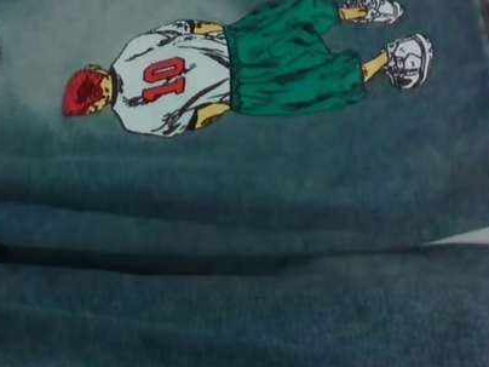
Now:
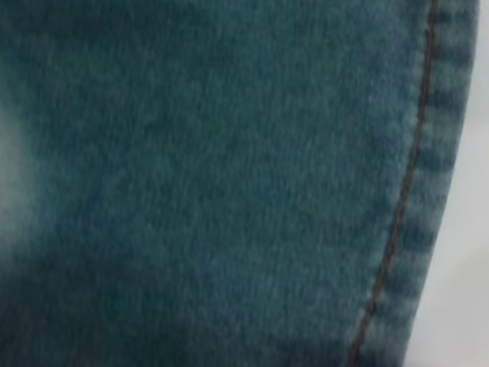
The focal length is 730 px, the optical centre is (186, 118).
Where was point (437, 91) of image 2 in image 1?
out of view
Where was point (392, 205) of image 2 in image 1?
out of view
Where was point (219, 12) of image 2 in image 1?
[355, 351]
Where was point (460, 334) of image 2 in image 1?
out of view
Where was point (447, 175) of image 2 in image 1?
out of view
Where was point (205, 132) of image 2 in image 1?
out of view
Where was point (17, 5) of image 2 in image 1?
[171, 364]
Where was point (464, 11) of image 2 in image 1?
out of view
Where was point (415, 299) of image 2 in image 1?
out of view
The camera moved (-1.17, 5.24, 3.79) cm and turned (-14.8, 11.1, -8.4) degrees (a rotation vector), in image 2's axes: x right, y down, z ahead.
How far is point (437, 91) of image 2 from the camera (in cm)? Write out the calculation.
In image 1: out of view, so can't triangulate
Depth by eye ≈ 24.2 cm
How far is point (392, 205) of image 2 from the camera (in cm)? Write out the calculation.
In image 1: out of view, so can't triangulate
Depth by eye ≈ 23.4 cm
